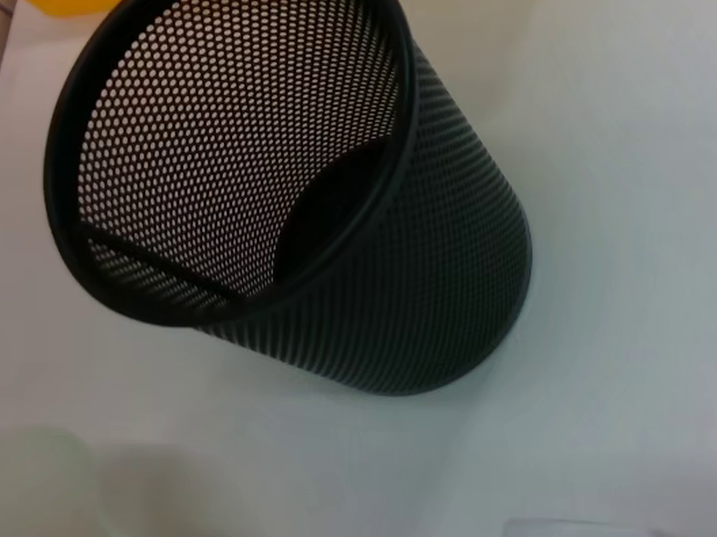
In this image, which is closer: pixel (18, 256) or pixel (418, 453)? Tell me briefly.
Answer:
Going with pixel (418, 453).
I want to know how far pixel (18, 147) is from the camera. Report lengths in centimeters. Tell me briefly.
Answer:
About 33.5 cm.
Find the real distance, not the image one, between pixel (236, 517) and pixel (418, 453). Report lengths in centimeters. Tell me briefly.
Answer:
Around 6.0 cm.
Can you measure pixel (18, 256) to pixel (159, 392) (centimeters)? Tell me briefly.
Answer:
~9.0 cm
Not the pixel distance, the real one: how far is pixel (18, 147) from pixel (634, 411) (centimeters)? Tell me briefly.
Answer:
Around 25.5 cm, point to point.
